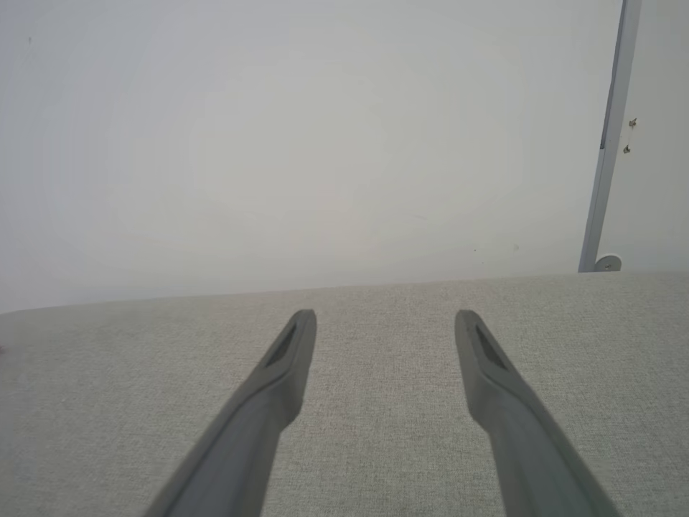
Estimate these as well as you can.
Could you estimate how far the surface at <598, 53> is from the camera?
roughly 0.427 meters
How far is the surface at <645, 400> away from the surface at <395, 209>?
roughly 0.406 meters
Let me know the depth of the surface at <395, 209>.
roughly 0.558 meters
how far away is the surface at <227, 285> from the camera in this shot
roughly 0.679 meters
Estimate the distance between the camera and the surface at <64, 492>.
roughly 0.233 meters
